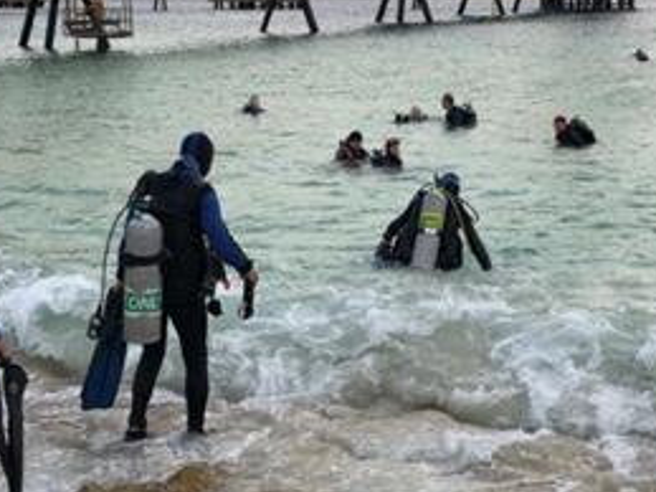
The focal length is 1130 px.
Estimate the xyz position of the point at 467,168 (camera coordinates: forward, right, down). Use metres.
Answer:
(22.57, 2.80, -1.55)

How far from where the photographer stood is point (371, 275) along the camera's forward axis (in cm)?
1367

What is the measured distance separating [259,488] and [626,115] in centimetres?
2631

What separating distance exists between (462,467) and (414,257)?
19.0ft

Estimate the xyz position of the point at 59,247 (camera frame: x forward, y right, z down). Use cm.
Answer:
(1553, -366, 2)

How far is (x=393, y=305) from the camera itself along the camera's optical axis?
12.2 m

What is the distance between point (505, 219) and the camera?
17.3 metres

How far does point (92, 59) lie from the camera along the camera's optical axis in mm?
57541

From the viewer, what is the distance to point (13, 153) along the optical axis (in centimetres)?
2493

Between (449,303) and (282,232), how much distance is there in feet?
15.7

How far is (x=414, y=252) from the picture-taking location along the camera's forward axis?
13697 millimetres

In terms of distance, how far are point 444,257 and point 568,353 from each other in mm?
3337

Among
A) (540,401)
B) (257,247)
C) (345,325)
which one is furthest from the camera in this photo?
(257,247)

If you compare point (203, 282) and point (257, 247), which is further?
point (257, 247)

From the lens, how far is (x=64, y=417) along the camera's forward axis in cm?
922

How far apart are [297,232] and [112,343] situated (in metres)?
8.07

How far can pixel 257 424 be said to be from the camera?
29.5ft

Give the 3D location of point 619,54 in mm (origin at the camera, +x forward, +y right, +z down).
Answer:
(59475, 15478, -10152)

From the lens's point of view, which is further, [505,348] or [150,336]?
[505,348]

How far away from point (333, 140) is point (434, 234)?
13.9m

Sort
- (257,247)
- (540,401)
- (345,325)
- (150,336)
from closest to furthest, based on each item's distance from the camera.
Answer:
(150,336), (540,401), (345,325), (257,247)

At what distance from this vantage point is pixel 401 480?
7.78m

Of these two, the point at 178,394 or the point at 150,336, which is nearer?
the point at 150,336
